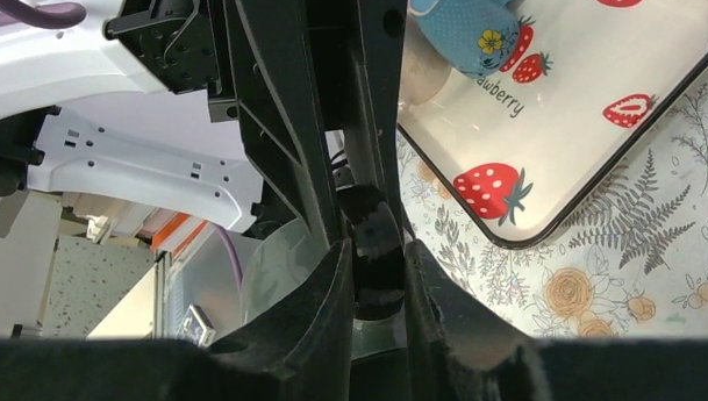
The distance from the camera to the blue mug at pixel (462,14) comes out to 473 mm.
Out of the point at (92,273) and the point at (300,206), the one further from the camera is the point at (92,273).
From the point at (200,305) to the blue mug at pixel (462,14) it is 640 mm.
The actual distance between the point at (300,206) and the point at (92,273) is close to 2570 mm.
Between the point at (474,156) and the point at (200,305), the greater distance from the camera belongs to the point at (200,305).
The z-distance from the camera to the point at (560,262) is 407 mm.
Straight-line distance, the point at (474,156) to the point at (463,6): 147 mm.
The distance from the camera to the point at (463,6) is 471 mm.
